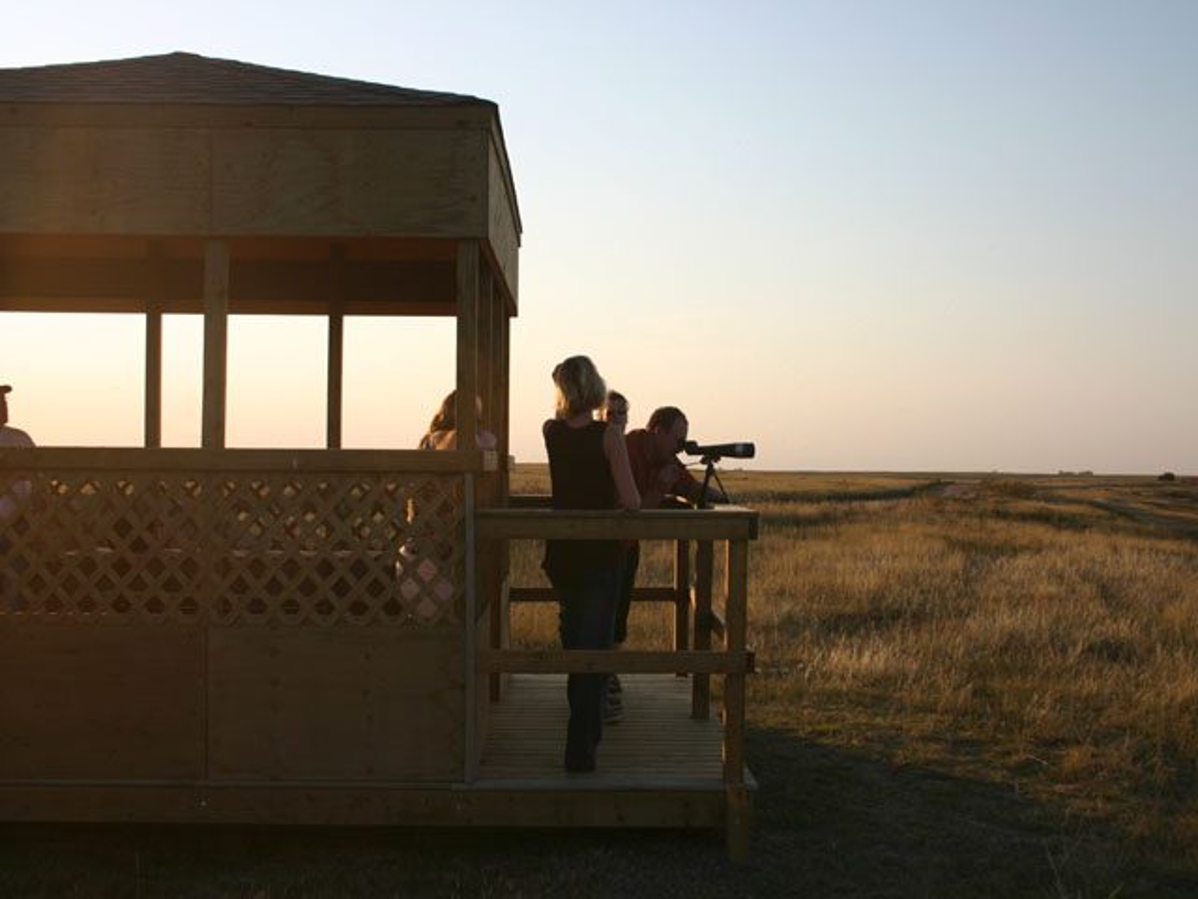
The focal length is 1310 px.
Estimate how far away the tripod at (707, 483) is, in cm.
684.0
